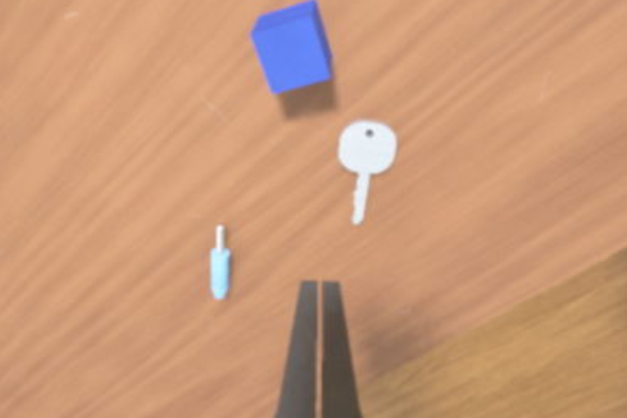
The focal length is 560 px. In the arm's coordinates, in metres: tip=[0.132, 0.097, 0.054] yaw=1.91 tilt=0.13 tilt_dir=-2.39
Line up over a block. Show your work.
Block: pixel (293, 46)
Where the gripper would land: (339, 71)
Error right in the picture ≈ -0.017 m
Error up in the picture ≈ 0.018 m
Picture right, in the arm's axes = (cos(yaw), sin(yaw)) = (cos(1.91), sin(1.91)) = (-0.333, 0.943)
Picture up, in the arm's axes = (-sin(yaw), cos(yaw)) = (-0.943, -0.333)
Move = error right × picture right + error up × picture up = -0.017 × (-0.333, 0.943) + 0.018 × (-0.943, -0.333) = (-0.011, -0.022) m
Target = tip + move = (0.132, 0.097) + (-0.011, -0.022) = (0.121, 0.075) m
Distance to move = √((-0.011)² + (-0.022)²) = 0.025 m
Lined up to begin with (within 0.02 m)? 0.025 ≥ 0.02, so no
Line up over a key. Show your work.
Key: pixel (366, 155)
Where the gripper would land: (339, 71)
Error right in the picture ≈ 0.013 m
Error up in the picture ≈ -0.038 m
Picture right, in the arm's axes = (cos(yaw), sin(yaw)) = (cos(1.91), sin(1.91)) = (-0.333, 0.943)
Picture up, in the arm's axes = (-sin(yaw), cos(yaw)) = (-0.943, -0.333)
Move = error right × picture right + error up × picture up = 0.013 × (-0.333, 0.943) + (-0.038) × (-0.943, -0.333) = (0.032, 0.025) m
Target = tip + move = (0.132, 0.097) + (0.032, 0.025) = (0.164, 0.122) m
Distance to move = √(0.032² + 0.025²) = 0.041 m
Lined up to begin with (within 0.02 m)? 0.041 ≥ 0.02, so no
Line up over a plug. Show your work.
Plug: pixel (220, 265)
Where the gripper would land: (339, 71)
Error right in the picture ≈ -0.059 m
Error up in the picture ≈ -0.102 m
Picture right, in the arm's axes = (cos(yaw), sin(yaw)) = (cos(1.91), sin(1.91)) = (-0.333, 0.943)
Picture up, in the arm's axes = (-sin(yaw), cos(yaw)) = (-0.943, -0.333)
Move = error right × picture right + error up × picture up = -0.059 × (-0.333, 0.943) + (-0.102) × (-0.943, -0.333) = (0.116, -0.022) m
Target = tip + move = (0.132, 0.097) + (0.116, -0.022) = (0.248, 0.075) m
Distance to move = √(0.116² + (-0.022)²) = 0.118 m
Lined up to begin with (within 0.02 m)? 0.118 ≥ 0.02, so no
